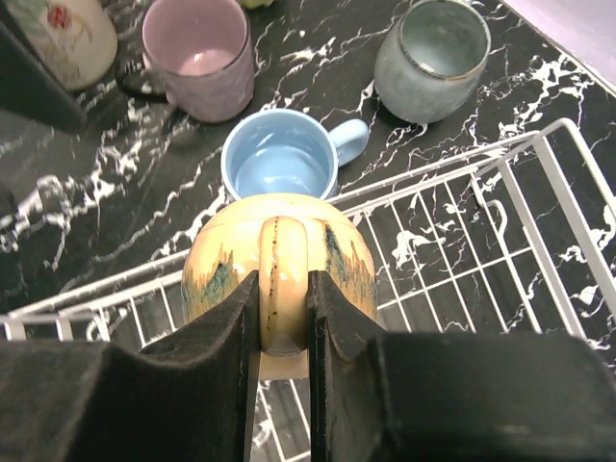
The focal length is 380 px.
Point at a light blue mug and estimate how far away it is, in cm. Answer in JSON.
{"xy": [279, 151], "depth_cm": 37.2}
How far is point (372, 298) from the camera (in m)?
0.172
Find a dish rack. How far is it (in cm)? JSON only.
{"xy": [129, 308], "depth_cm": 35.1}
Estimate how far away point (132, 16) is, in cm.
40.3
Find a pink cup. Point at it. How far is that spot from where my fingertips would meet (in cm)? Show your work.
Where the fingertips would meet: at (288, 277), depth ≈ 14.9 cm
Pink cup: at (197, 45), depth ≈ 36.7 cm
Forward = object depth - fingertip depth = 36.7 - 14.9 = 21.8 cm
Right of the fingertips ≈ -10.0 cm
Down from the fingertips ≈ -20.1 cm
Straight-line distance = √(forward² + right² + down²) = √(21.8² + (-10.0)² + (-20.1)²) = 31.3 cm
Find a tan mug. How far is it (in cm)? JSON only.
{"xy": [285, 236], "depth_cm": 13.8}
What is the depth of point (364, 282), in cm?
16.6
